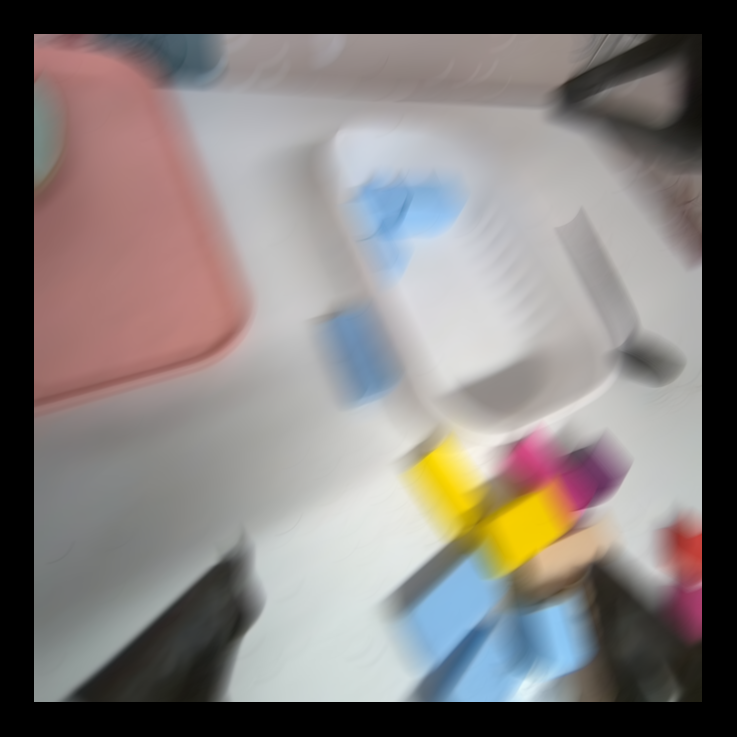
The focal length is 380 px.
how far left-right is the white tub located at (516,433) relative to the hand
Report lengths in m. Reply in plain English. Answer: Around 0.059 meters right.
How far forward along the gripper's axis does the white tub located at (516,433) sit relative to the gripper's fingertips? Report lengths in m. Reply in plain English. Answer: 0.111 meters ahead.
